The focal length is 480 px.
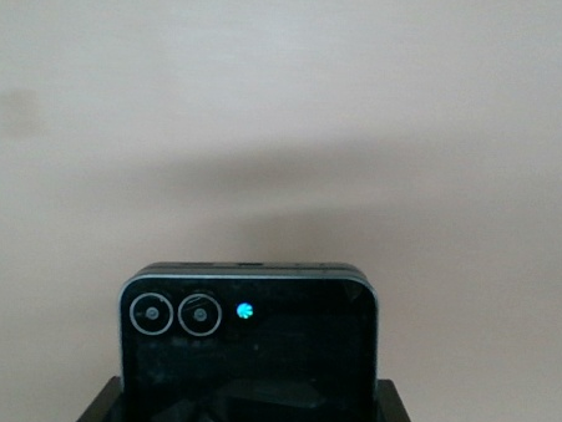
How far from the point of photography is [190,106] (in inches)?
12.68

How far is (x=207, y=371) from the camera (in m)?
0.142

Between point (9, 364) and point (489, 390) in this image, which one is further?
point (489, 390)

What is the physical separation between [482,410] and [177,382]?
331 mm

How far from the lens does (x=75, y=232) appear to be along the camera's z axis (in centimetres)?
33.6

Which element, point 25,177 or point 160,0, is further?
point 25,177

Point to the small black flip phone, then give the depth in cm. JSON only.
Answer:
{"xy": [249, 372], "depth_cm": 14.2}

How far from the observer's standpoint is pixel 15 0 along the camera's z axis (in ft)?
0.989

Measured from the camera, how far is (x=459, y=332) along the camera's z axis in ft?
1.214

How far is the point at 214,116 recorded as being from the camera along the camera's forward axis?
324mm

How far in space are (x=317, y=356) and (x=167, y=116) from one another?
22.7 cm

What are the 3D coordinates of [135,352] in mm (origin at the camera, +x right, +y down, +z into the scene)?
(-43, 42, 141)

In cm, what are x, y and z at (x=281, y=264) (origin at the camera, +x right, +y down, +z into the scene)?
(0.0, 1.7, 15.5)

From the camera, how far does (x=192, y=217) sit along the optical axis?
33.9cm

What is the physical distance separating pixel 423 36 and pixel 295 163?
119 millimetres

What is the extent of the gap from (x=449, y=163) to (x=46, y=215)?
283 millimetres

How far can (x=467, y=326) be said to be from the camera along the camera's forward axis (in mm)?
369

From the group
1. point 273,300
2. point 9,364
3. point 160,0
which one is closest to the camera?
point 273,300
